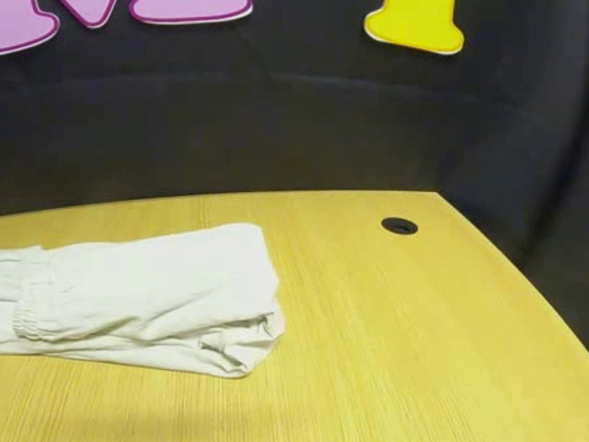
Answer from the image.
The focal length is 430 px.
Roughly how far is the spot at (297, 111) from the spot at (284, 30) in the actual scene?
0.144m
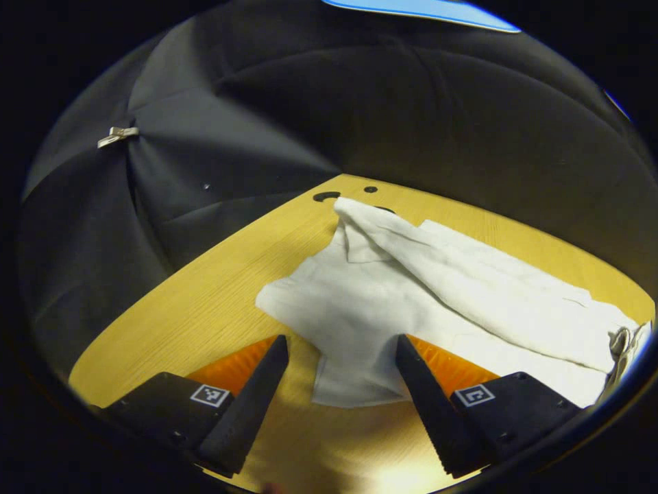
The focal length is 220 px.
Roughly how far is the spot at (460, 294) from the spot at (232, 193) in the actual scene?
0.487m
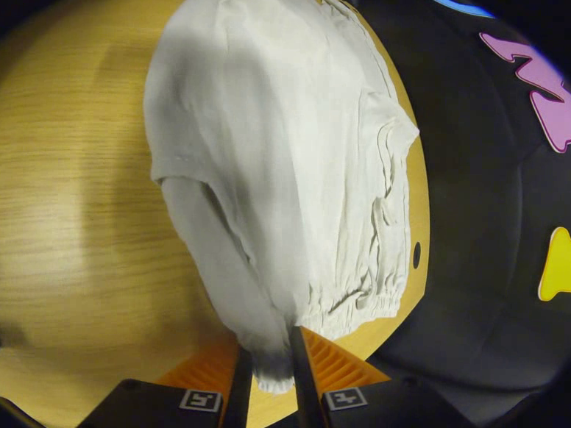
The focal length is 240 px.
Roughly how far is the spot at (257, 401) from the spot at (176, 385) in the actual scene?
0.109m
